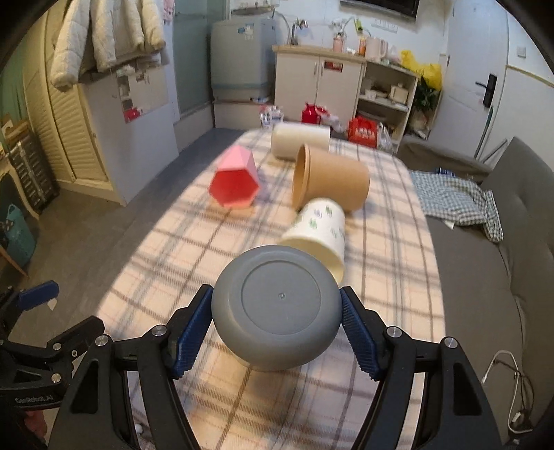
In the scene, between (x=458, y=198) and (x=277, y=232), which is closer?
(x=277, y=232)

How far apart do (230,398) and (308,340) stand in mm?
121

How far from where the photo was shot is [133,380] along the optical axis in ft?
0.434

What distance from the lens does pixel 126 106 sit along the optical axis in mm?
809

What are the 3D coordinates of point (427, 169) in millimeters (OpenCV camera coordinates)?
(726, -304, 813)

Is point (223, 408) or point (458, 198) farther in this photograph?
point (458, 198)

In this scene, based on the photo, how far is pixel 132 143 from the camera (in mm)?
977

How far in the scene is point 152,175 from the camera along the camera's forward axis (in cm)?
123.7

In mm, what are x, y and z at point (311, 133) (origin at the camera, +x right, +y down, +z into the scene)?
(61, -174, 343)

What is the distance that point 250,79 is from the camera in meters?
1.466

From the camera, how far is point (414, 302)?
204mm

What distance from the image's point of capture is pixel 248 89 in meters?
1.540

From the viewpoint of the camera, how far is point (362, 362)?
7.1 centimetres

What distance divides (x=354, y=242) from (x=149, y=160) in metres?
1.396

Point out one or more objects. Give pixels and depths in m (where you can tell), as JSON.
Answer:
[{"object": "grey sofa", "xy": [484, 276]}, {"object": "grey cup", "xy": [275, 311], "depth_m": 0.092}]

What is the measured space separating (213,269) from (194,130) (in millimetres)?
1780

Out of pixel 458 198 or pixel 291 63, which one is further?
pixel 291 63

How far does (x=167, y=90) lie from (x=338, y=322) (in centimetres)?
163.0
